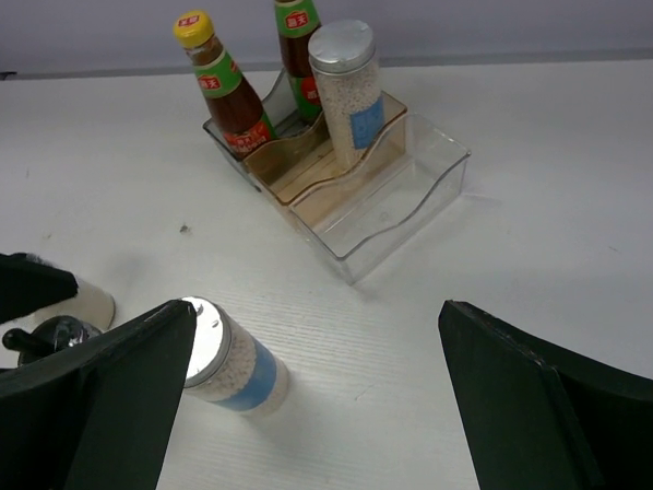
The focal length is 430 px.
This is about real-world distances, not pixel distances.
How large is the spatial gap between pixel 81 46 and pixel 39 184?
251 millimetres

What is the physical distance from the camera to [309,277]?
0.434 metres

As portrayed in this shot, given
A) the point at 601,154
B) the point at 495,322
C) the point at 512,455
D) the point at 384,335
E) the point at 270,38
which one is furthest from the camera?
the point at 270,38

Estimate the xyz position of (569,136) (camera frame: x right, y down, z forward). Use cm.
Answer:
(25.4, -11.4, 45.4)

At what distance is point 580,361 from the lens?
0.292ft

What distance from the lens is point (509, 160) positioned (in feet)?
1.490

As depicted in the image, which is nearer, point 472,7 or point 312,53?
point 312,53

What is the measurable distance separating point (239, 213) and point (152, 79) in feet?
1.018

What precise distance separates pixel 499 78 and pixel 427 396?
376 mm

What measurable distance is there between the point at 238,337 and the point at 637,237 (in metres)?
0.360

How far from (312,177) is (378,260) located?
133 mm

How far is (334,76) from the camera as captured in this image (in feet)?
1.192

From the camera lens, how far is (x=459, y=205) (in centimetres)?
44.1

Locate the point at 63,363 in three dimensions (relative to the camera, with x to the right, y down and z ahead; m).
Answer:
(-0.054, 0.025, 0.087)

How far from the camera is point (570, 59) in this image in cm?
51.9

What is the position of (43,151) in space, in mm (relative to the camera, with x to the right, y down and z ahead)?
(-416, -137, 615)

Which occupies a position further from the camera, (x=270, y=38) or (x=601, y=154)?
(x=270, y=38)

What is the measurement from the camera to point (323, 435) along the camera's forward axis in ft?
1.185

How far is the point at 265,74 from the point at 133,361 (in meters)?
0.561

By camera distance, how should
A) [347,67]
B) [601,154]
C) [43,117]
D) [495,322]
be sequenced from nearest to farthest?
[495,322], [347,67], [601,154], [43,117]

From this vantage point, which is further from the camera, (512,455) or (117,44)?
(117,44)

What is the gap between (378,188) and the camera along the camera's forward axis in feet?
1.535

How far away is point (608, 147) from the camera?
43.9 cm
